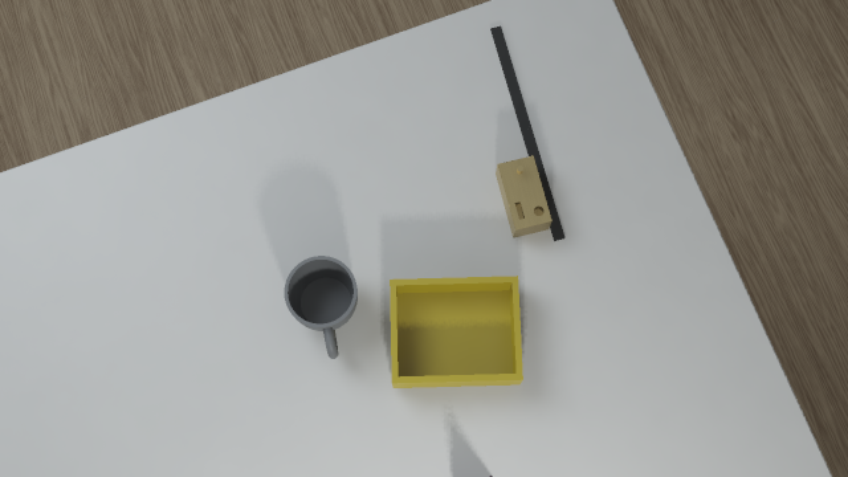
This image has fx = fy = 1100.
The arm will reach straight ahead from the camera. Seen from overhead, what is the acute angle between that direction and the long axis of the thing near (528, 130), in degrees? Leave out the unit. 14
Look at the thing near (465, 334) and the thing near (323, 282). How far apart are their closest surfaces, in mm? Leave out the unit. 33
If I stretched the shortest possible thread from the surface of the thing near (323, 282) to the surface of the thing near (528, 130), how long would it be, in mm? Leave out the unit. 218
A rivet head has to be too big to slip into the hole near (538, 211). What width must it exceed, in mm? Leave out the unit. 11
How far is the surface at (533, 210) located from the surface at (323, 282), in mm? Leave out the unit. 234
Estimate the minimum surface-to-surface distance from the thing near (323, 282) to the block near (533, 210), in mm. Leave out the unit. 175
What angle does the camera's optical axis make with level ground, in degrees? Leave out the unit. 76
